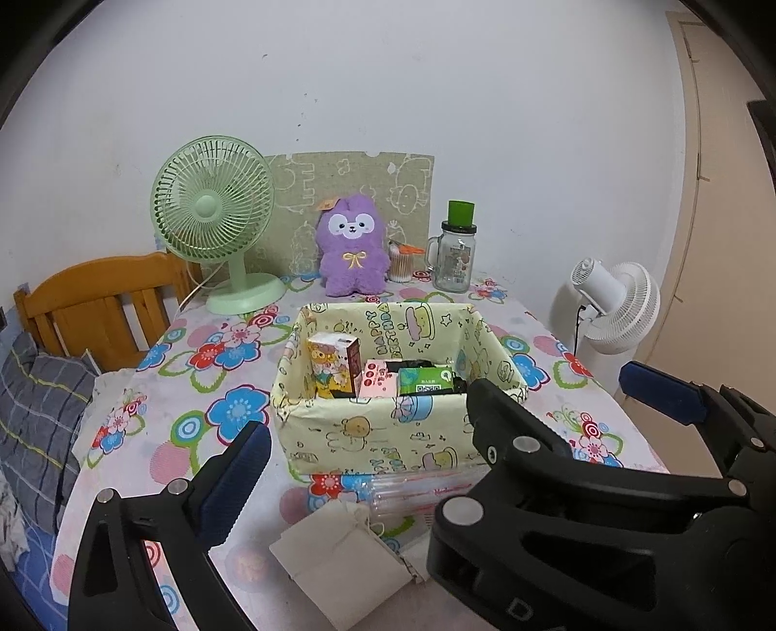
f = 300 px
In reality, the purple plush toy @ (x=351, y=231) is 0.12 m wide.
Of the two, the green desk fan @ (x=214, y=191) and the pale yellow cartoon-print storage box @ (x=402, y=432), the one nearest the camera is the pale yellow cartoon-print storage box.
Measured from the camera, the purple plush toy @ (x=351, y=231) is 0.55 m away.
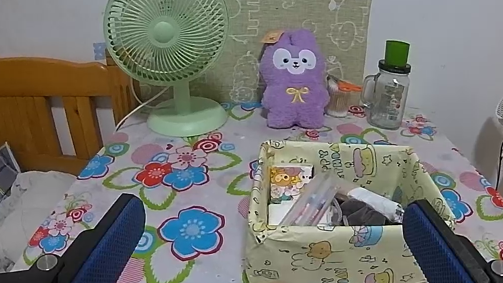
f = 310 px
Of the two, the purple plush toy @ (x=292, y=66) and the green desk fan @ (x=166, y=19), the one nearest the camera is the green desk fan.
Measured from the camera, the green lid @ (x=396, y=52) is 0.60 m away.
